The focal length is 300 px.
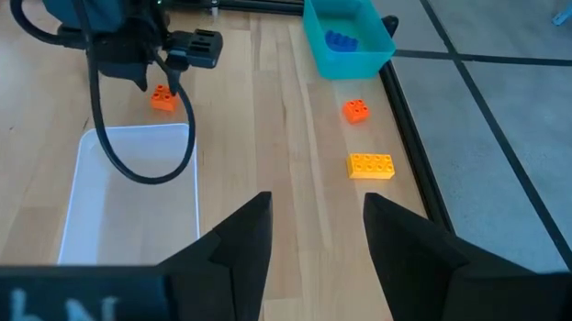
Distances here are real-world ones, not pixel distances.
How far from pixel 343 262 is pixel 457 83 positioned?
73.39 inches

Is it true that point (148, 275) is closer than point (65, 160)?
Yes

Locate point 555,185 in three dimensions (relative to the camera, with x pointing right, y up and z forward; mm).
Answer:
(1409, -131, 1536)

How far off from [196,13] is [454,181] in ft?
4.543

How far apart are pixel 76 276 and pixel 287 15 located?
66.3 cm

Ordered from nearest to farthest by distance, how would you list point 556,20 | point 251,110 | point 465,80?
point 251,110 < point 465,80 < point 556,20

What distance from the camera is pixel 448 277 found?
0.058 m

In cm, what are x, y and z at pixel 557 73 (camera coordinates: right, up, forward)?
(189.1, 60.4, 205.1)

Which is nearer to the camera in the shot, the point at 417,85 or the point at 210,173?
the point at 210,173

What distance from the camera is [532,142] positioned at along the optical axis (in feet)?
5.489

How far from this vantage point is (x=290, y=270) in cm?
36.5

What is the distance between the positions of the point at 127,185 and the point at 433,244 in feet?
1.301

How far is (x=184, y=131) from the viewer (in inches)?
14.83

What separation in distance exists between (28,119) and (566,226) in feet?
6.611

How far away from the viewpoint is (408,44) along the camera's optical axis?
6.456ft

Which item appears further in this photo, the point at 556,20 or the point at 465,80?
the point at 556,20

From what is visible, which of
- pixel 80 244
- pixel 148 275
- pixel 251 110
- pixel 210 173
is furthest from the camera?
pixel 251 110

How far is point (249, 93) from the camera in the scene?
0.496 metres

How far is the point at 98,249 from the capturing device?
34.2 centimetres

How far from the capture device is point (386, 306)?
36.0 centimetres

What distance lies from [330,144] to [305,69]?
16.5 cm

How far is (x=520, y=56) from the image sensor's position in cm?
209.7

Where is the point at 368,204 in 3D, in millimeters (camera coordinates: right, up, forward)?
(28, -15, 100)
